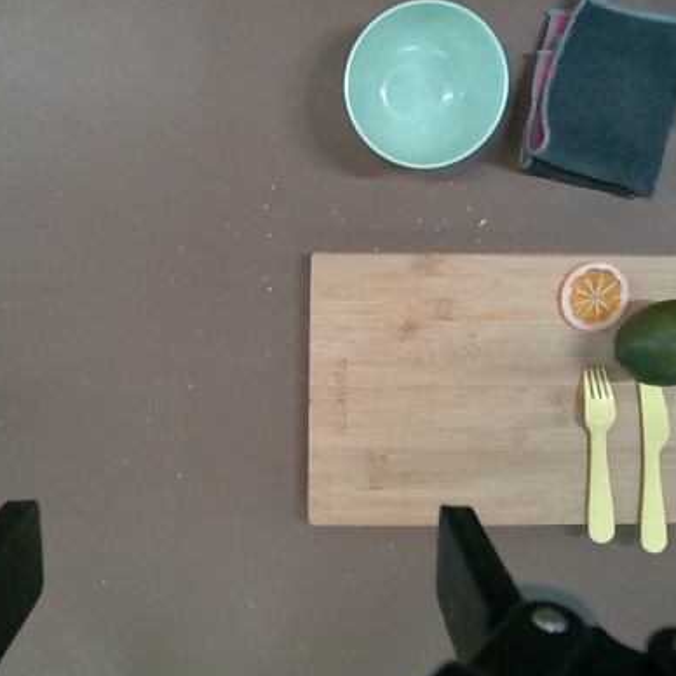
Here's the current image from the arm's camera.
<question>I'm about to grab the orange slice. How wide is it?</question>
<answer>around 5.6cm</answer>
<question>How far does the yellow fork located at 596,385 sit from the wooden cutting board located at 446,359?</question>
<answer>around 12.6cm</answer>
